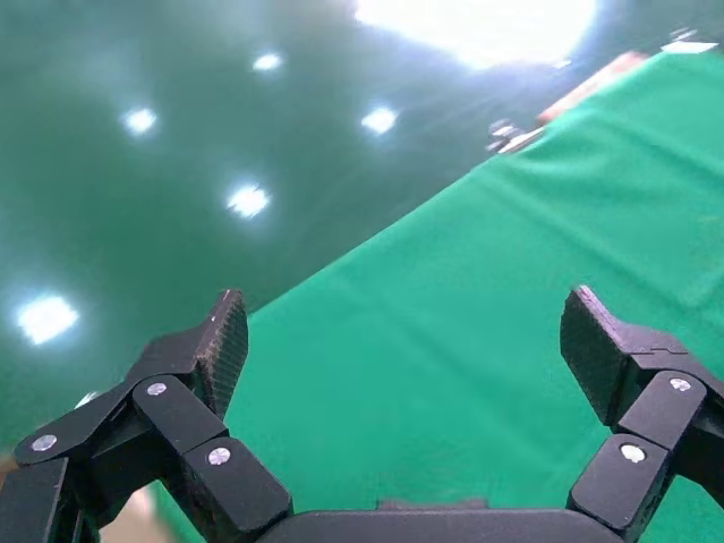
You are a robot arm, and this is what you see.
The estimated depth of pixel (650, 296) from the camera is 560 millimetres.
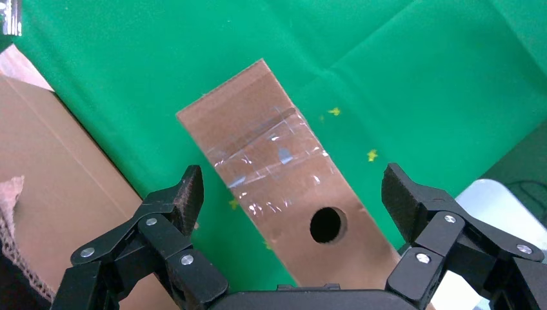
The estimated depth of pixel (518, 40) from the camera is 422 millimetres.
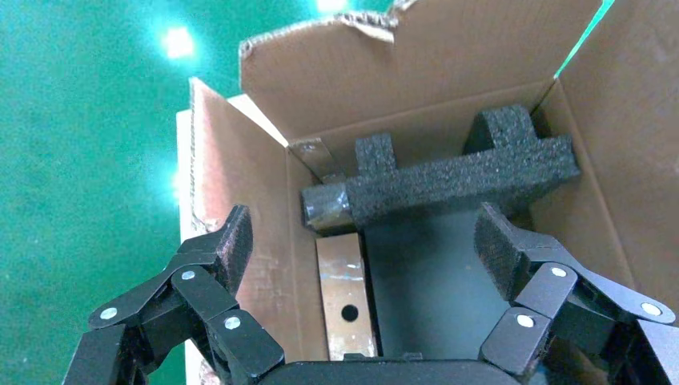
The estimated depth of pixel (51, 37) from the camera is 508 millimetres.
